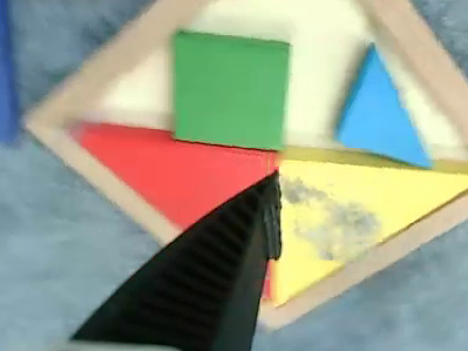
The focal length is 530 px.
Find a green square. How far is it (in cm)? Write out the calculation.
Pixel: (231, 90)
Endpoints: (172, 86), (288, 95)
Apparent span = √((288 − 172)² + (95 − 86)²) = 116 px
Actual span ≈ 3.6 cm
Distance from the camera = focal length × actual span / apparent span = 530 × 3.6 / 116 = 16.4 cm
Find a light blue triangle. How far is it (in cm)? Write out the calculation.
Pixel: (380, 114)
Endpoints: (336, 137), (403, 104)
Apparent span = √((403 − 336)² + (137 − 104)²) = 75 px
Actual span ≈ 2.4 cm
Distance from the camera = focal length × actual span / apparent span = 530 × 2.4 / 75 = 17.0 cm
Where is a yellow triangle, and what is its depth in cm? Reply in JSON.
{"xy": [384, 204], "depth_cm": 18.3}
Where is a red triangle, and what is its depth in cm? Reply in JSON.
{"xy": [173, 174], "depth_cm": 17.9}
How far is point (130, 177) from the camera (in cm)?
18.1
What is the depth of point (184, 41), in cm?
15.9
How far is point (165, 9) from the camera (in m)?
0.157
